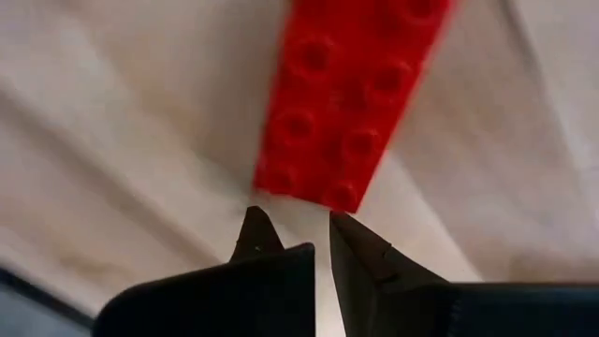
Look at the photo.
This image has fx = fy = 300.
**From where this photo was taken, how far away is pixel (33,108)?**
104 mm

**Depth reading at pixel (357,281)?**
72 mm

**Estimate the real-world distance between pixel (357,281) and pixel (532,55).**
76 mm

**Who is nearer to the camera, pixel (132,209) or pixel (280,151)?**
Pixel (280,151)

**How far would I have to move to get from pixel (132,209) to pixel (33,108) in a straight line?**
49 mm

